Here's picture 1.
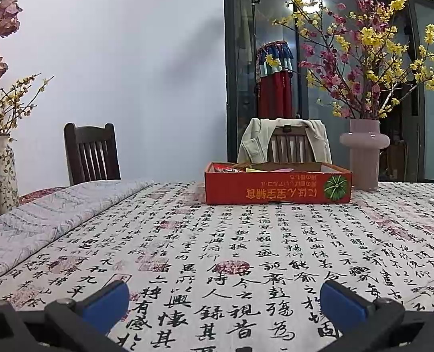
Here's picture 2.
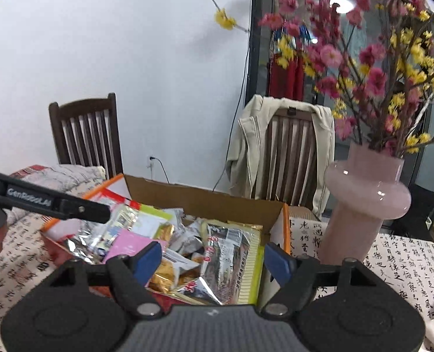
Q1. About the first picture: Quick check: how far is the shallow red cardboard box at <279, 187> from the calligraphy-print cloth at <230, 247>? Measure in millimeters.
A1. around 272 millimeters

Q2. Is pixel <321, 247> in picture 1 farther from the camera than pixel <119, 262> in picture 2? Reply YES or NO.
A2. YES

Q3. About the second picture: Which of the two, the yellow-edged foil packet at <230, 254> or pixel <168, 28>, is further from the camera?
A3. pixel <168, 28>

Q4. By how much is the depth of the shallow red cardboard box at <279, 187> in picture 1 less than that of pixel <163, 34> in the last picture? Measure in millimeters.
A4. 694 millimeters

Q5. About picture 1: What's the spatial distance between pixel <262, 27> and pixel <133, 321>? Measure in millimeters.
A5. around 2393 millimeters

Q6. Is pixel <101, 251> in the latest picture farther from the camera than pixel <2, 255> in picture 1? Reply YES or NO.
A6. NO

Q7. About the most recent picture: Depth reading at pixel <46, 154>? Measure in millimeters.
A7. around 710 millimeters

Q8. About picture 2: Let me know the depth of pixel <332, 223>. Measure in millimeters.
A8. around 304 millimeters

